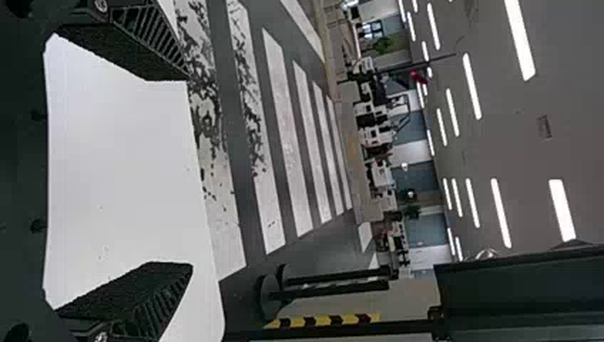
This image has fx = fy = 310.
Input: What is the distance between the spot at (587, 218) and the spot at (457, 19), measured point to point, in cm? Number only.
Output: 456.7
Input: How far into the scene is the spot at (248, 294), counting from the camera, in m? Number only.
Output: 2.061
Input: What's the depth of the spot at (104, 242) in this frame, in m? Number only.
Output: 0.387
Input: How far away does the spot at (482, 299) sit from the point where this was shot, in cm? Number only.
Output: 121.7
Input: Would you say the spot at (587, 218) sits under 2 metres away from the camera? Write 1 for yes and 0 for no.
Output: 0
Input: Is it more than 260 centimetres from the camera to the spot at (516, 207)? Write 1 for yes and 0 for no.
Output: 1
